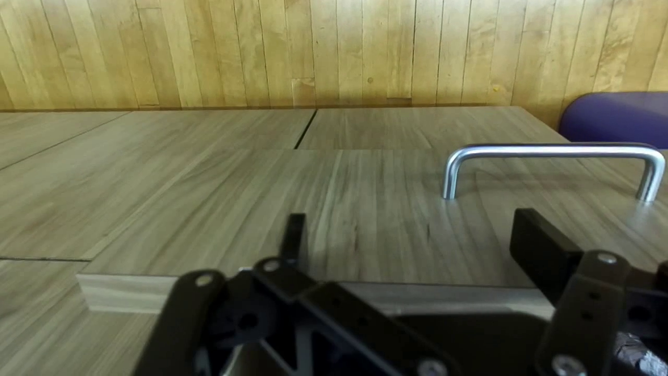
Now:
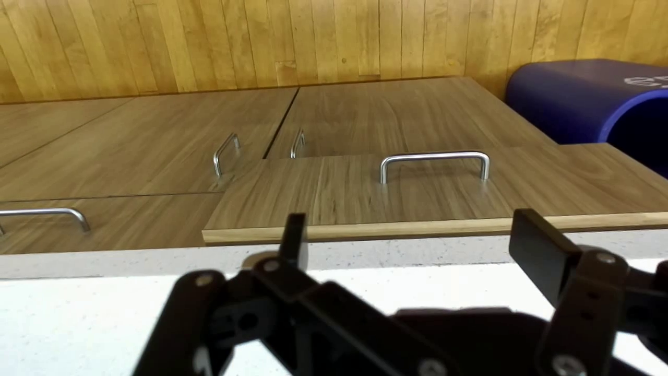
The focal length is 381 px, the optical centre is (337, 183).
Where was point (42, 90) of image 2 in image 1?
[34, 98]
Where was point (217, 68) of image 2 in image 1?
[226, 82]
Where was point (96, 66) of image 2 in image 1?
[93, 74]
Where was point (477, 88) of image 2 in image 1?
[533, 121]
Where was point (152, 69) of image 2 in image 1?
[154, 80]
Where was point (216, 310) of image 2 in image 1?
on the gripper
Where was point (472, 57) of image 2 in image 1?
[521, 83]
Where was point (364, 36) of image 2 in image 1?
[395, 54]
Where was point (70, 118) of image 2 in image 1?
[49, 134]
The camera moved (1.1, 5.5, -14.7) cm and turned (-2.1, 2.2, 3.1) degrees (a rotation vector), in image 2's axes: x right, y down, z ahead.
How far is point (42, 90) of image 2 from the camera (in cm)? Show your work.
In image 1: (34, 98)
Lens distortion: small
With the camera's turn undone = (34, 98) rotated by (2.1, -2.2, -3.1) degrees = (2, 98)
Parallax in x = 2 - 42 = -40 px
Pixels from centre = 2 - 337 = -335 px
Depth = (focal length * move right - pixels from centre * move ahead) / parallax = (381 * 1.1 - (-335) * (-14.7)) / (-40) = (419.1 - 4924.5) / (-40) = -4505.4 / (-40) = 112.6 cm
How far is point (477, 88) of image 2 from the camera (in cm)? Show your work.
In image 1: (533, 121)
Lens distortion: small
With the camera's turn undone = (533, 121) rotated by (2.1, -2.2, -3.1) degrees = (512, 98)
Parallax in x = 512 - 477 = 35 px
Pixels from centre = 512 - 337 = 175 px
Depth = (focal length * move right - pixels from centre * move ahead) / parallax = (381 * 1.1 - 175 * (-14.7)) / 35 = (419.1 - (-2572.5)) / 35 = 2991.6 / 35 = 85.5 cm
